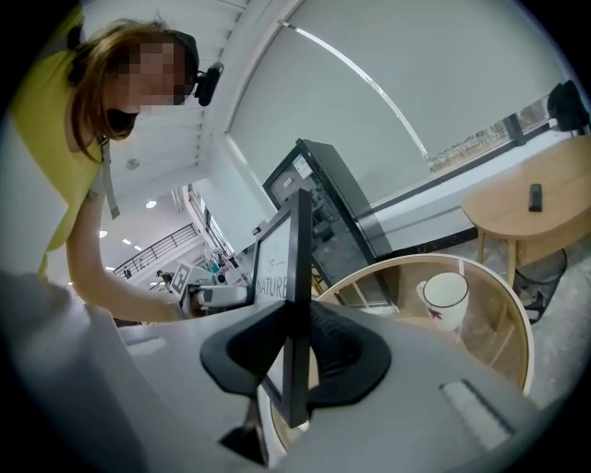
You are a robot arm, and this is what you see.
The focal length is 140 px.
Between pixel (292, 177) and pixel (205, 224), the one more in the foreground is pixel (292, 177).
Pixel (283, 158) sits 149 cm from the camera.
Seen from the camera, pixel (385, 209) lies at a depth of 113 cm.
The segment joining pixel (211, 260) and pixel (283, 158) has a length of 333 cm.
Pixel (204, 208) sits 473 cm from the camera.
